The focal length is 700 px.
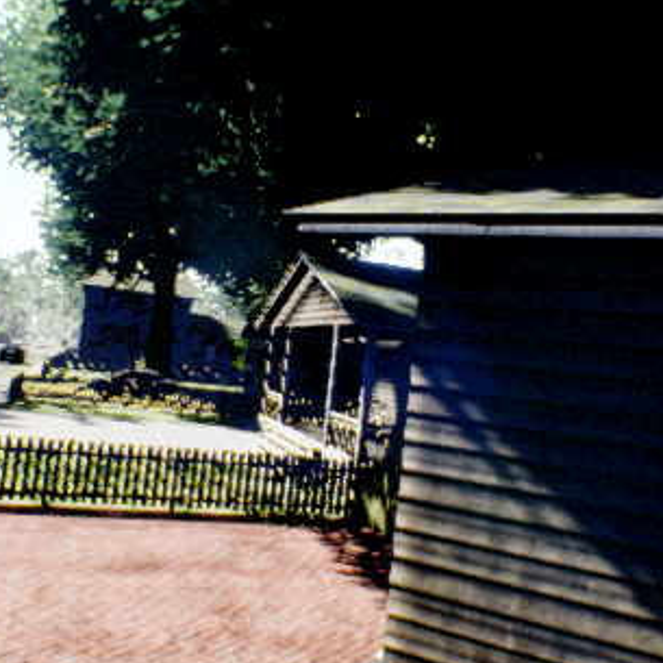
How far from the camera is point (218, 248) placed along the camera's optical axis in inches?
628

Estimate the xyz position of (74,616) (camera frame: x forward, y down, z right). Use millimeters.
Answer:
(8584, 3479, -3141)

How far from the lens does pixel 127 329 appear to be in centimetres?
6745

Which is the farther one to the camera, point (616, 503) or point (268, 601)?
point (268, 601)

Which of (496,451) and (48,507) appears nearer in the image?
(496,451)

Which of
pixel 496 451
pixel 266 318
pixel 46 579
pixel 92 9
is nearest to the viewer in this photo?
pixel 496 451

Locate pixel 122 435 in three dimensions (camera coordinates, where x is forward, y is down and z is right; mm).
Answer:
(24482, 3654, -7342)

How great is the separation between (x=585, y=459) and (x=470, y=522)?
1.01 meters

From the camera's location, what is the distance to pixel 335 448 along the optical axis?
61.2ft

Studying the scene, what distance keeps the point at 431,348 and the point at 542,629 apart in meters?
2.24

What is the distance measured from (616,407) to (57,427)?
23.1m

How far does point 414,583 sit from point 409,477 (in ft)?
2.74

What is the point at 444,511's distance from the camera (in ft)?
18.4

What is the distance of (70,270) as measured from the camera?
5867 centimetres

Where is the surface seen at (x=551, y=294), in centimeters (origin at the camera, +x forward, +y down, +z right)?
(538, -29, 169)

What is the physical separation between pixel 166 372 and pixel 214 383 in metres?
12.5

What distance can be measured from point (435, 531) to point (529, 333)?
1.74m

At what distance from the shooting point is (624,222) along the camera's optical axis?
158 inches

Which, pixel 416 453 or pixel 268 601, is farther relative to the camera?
pixel 268 601

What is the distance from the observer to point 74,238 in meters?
52.7

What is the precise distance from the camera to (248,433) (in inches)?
1159

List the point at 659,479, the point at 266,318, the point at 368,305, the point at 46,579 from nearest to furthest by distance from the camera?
1. the point at 659,479
2. the point at 46,579
3. the point at 368,305
4. the point at 266,318

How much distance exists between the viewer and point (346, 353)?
3313cm
